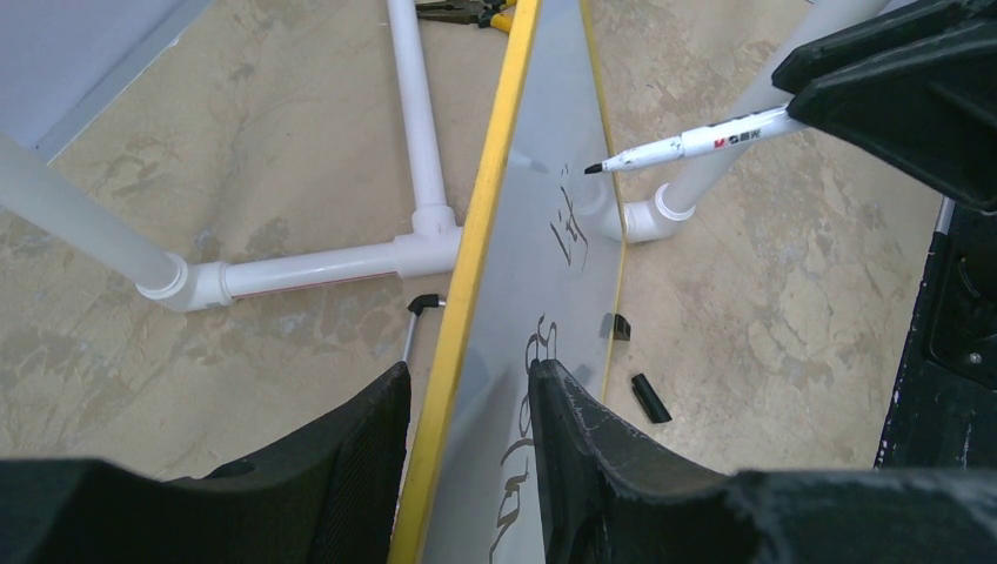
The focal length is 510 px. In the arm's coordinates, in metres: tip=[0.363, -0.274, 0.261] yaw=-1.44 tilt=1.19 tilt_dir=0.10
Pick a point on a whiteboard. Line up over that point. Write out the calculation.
Whiteboard: at (544, 306)
Spot straight below the gripper: (479, 369)
Error right in the picture ≈ 0.025 m
Error up in the picture ≈ 0.029 m
Picture right, in the arm's axes = (cos(yaw), sin(yaw)) = (cos(-1.44), sin(-1.44)) = (0.130, -0.991)
Picture up, in the arm's axes = (-sin(yaw), cos(yaw)) = (0.991, 0.130)
Move = error right × picture right + error up × picture up = 0.025 × (0.130, -0.991) + 0.029 × (0.991, 0.130) = (0.032, -0.021) m
Goal = tip + move = (0.363, -0.274) + (0.032, -0.021) = (0.395, -0.295) m
Length of the move = √(0.032² + (-0.021)²) = 0.038 m
Lined up before the move (within 0.02 m)? 0.038 ≥ 0.02, so no
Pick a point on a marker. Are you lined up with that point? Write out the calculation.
Marker: at (738, 132)
Spot straight below the gripper: (479, 369)
Error right in the picture ≈ 0.086 m
Error up in the picture ≈ 0.079 m
Picture right, in the arm's axes = (cos(yaw), sin(yaw)) = (cos(-1.44), sin(-1.44)) = (0.130, -0.991)
Picture up, in the arm's axes = (-sin(yaw), cos(yaw)) = (0.991, 0.130)
Move = error right × picture right + error up × picture up = 0.086 × (0.130, -0.991) + 0.079 × (0.991, 0.130) = (0.089, -0.075) m
Goal = tip + move = (0.363, -0.274) + (0.089, -0.075) = (0.452, -0.349) m
Length of the move = √(0.089² + (-0.075)²) = 0.116 m
Lined up (within 0.02 m)? 0.116 ≥ 0.02, so no
